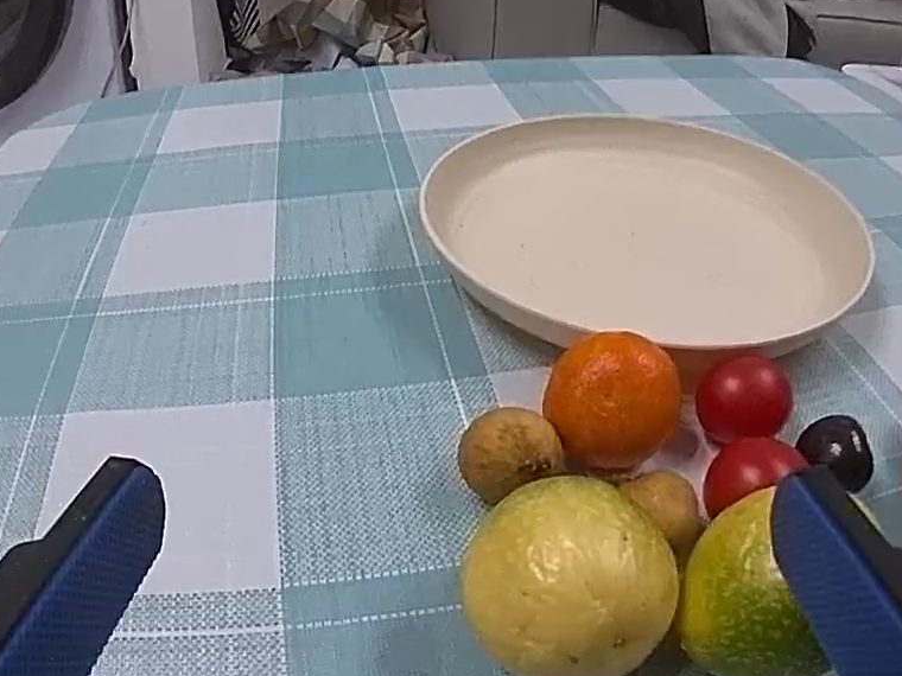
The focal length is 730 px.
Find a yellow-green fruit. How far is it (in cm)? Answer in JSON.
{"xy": [567, 579], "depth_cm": 13.3}
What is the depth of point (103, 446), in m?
0.214
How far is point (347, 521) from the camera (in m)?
0.197
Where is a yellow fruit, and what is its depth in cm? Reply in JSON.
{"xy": [508, 451], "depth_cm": 19.1}
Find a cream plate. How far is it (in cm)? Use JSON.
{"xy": [699, 242], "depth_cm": 32.2}
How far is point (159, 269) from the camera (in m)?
0.305
